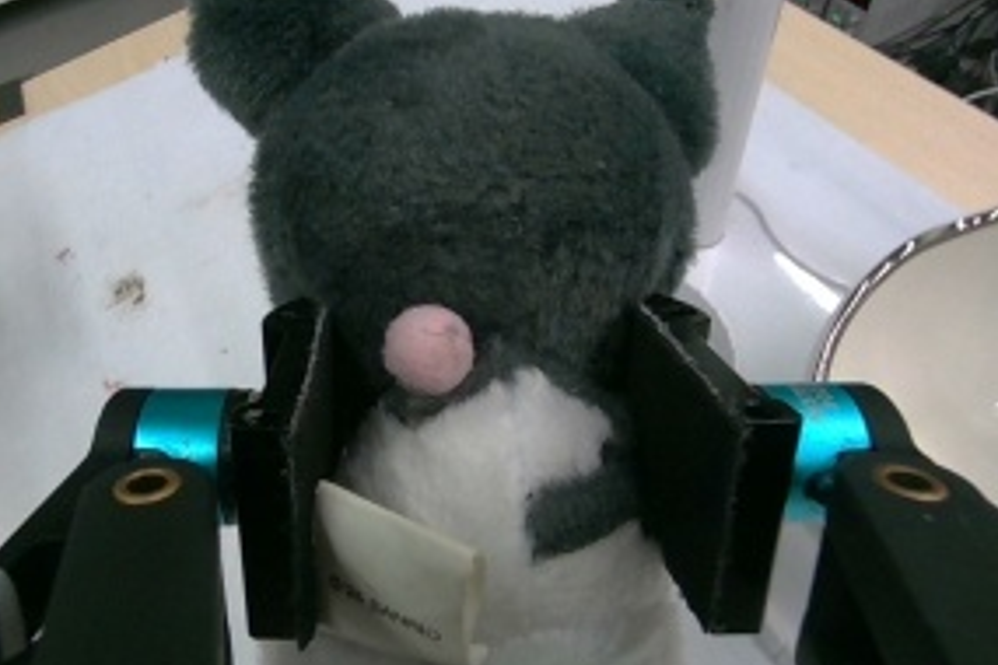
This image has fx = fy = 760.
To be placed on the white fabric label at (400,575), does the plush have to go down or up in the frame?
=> down
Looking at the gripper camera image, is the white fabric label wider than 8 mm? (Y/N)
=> Y
